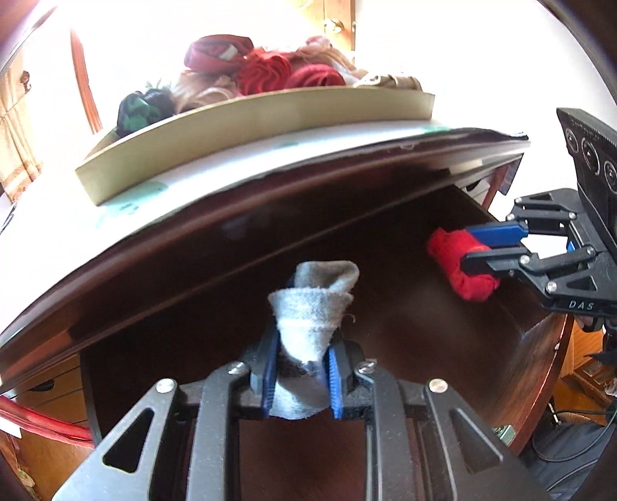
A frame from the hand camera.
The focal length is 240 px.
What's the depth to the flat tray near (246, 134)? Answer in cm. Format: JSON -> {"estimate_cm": 14.7}
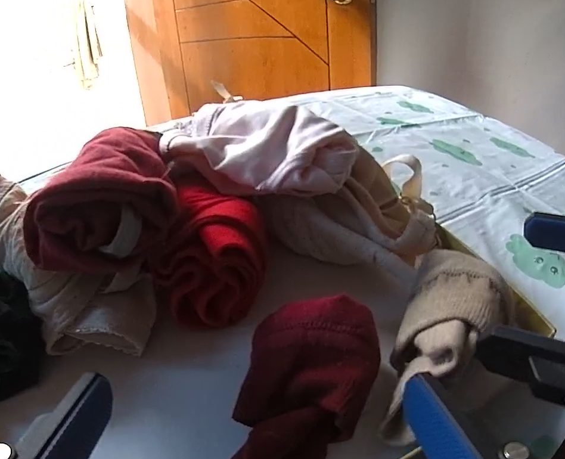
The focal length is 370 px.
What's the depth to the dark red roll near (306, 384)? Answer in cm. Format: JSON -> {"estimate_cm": 12.6}
